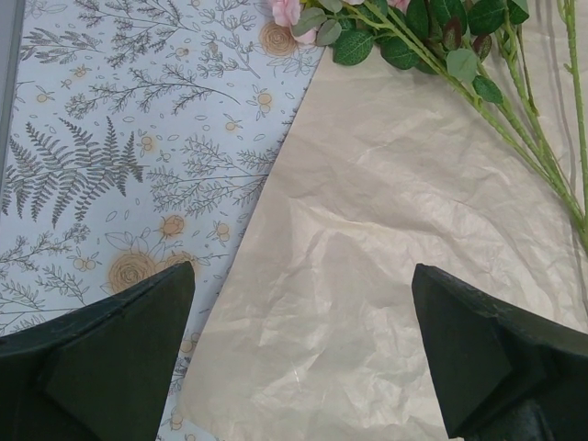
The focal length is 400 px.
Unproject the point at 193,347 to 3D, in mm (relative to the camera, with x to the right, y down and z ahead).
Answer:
(-87, 110, 344)

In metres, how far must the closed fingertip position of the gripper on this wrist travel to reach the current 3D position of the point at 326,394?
0.207

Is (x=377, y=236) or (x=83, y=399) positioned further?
(x=377, y=236)

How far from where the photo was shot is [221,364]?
326 mm

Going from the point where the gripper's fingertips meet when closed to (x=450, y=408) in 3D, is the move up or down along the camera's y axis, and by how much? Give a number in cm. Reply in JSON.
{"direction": "down", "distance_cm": 3.3}

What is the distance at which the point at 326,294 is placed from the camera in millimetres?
342

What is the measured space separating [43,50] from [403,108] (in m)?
0.348

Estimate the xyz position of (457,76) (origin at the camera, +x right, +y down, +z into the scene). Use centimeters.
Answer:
(14.2, -12.4, 33.6)

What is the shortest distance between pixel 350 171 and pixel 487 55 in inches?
7.16

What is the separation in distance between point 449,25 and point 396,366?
0.288m

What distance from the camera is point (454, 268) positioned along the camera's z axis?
1.148ft

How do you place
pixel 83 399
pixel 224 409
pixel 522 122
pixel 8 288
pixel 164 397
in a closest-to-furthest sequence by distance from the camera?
pixel 83 399, pixel 164 397, pixel 224 409, pixel 8 288, pixel 522 122

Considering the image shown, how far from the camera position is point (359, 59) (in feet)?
1.226

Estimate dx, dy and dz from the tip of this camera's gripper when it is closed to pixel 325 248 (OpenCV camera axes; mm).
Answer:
(25, 5, 201)

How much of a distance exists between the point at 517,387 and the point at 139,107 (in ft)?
1.247

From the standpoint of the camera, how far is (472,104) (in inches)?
14.26

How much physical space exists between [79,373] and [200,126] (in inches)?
12.61

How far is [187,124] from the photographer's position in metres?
0.373

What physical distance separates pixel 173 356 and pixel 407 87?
0.342 meters

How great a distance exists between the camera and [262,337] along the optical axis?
332 mm

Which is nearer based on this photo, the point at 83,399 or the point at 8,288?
the point at 83,399

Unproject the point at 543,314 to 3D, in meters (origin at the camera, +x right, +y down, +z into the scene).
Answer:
(0.229, 0.086, 0.350)

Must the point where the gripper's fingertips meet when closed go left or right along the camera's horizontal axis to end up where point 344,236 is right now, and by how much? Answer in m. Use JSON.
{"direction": "right", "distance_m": 0.042}

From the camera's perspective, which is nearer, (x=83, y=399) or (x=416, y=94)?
(x=83, y=399)

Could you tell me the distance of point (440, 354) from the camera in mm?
117

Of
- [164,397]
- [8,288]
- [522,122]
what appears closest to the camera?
[164,397]

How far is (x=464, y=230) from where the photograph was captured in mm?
357
